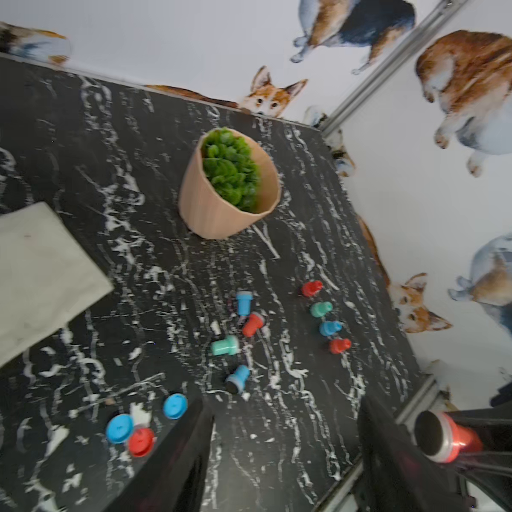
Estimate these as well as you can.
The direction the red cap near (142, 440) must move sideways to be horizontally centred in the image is right.
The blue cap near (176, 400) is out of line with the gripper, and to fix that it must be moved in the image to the right.
